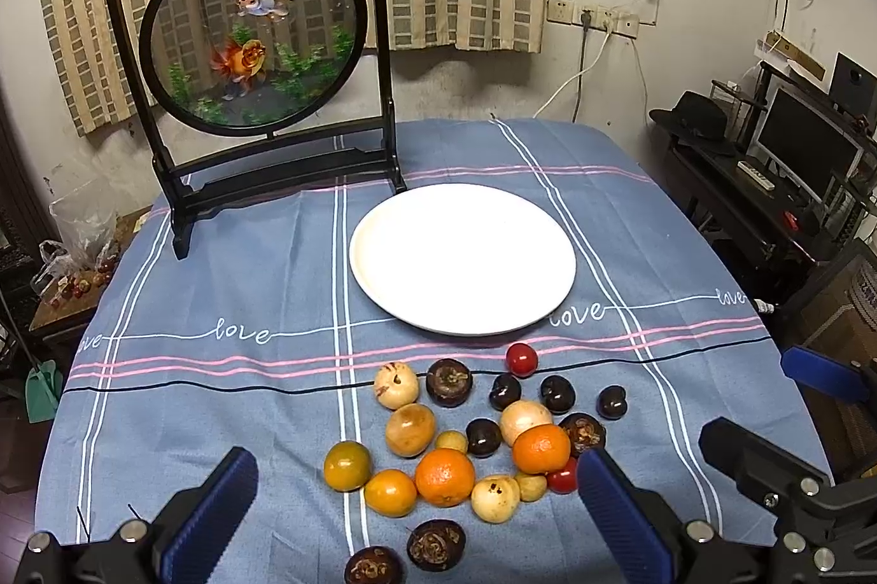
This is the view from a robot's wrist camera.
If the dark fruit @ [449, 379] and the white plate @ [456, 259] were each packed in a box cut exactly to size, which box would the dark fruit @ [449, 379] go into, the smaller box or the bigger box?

The smaller box

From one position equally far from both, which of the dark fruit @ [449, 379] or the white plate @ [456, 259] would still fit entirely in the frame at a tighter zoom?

The dark fruit

